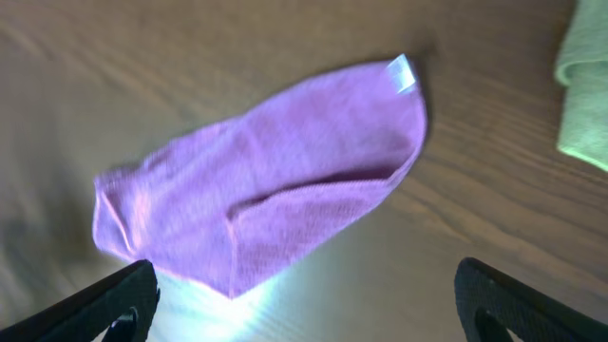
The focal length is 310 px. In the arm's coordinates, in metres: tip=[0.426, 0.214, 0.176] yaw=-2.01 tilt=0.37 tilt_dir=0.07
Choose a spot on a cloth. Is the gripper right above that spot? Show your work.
Cloth: at (256, 185)
Spot straight below the gripper: (340, 186)
Error right in the image: about -0.079 m
Error up in the image: about -0.003 m
Image right, in the arm's axes = (cos(yaw), sin(yaw)) = (cos(-2.01), sin(-2.01)) = (-0.425, -0.905)
Image up, in the arm's axes = (-sin(yaw), cos(yaw)) = (0.905, -0.425)
Move = error right * image right + error up * image up = -0.079 * (-0.425, -0.905) + (-0.003) * (0.905, -0.425) = (0.031, 0.073) m
Goal = tip + move = (0.426, 0.214) + (0.031, 0.073) = (0.457, 0.287) m
Length of the move = sqrt(0.031^2 + 0.073^2) = 0.079 m
Lined up (within 0.02 m)? 0.079 >= 0.02, so no
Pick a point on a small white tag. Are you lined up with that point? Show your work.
Small white tag: at (400, 70)
Spot straight below the gripper: (340, 186)
Error right in the image: about 0.048 m
Error up in the image: about 0.099 m
Image right, in the arm's axes = (cos(yaw), sin(yaw)) = (cos(-2.01), sin(-2.01)) = (-0.425, -0.905)
Image up, in the arm's axes = (-sin(yaw), cos(yaw)) = (0.905, -0.425)
Move = error right * image right + error up * image up = 0.048 * (-0.425, -0.905) + 0.099 * (0.905, -0.425) = (0.069, -0.086) m
Goal = tip + move = (0.426, 0.214) + (0.069, -0.086) = (0.495, 0.128) m
Length of the move = sqrt(0.069^2 + (-0.086)^2) = 0.110 m
Lined up (within 0.02 m)? 0.110 >= 0.02, so no
